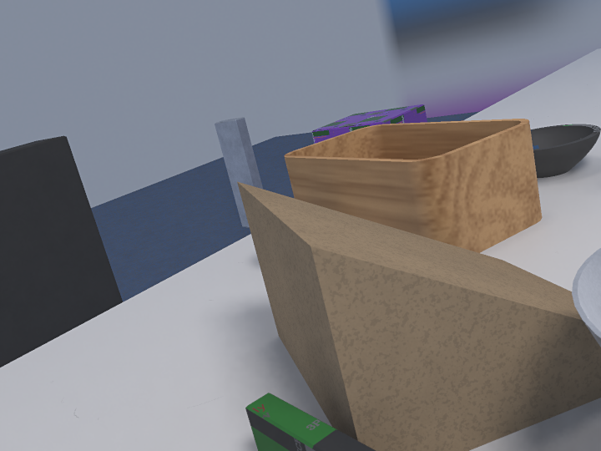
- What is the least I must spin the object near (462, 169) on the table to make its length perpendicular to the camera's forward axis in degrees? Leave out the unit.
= 57
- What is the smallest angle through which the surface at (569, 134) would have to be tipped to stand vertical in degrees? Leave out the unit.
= 31
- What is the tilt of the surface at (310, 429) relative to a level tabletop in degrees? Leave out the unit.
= 0
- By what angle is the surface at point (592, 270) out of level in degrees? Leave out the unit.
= 68
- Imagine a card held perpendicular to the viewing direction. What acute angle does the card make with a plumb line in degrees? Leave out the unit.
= 16
